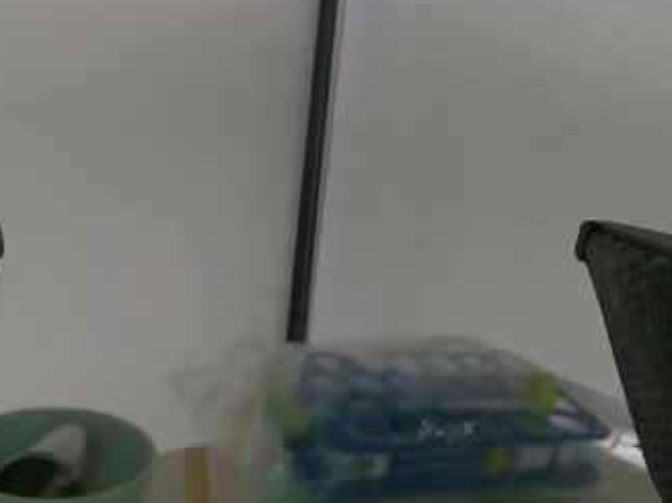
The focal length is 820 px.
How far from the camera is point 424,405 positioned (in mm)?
643

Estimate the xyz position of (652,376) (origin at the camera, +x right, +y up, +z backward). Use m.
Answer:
(0.033, -0.013, -0.093)

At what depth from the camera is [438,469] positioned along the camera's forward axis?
618mm

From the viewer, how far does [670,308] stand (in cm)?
9.1

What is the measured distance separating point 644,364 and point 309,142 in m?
0.817

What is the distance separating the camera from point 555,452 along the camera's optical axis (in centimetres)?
66.3

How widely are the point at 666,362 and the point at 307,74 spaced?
80.6cm

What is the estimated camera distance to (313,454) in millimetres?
584

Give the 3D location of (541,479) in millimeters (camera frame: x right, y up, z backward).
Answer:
(153, -172, -660)

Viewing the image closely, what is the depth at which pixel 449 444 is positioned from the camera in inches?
24.61

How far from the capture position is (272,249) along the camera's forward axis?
951mm

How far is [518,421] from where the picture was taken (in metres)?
0.655

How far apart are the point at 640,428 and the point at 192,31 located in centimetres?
75.5

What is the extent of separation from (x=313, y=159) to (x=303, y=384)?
13.29 inches

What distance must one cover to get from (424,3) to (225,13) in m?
0.216

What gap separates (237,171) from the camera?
0.862m

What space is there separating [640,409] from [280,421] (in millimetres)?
528

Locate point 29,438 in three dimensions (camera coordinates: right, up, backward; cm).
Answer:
(-21.4, -13.2, -55.7)
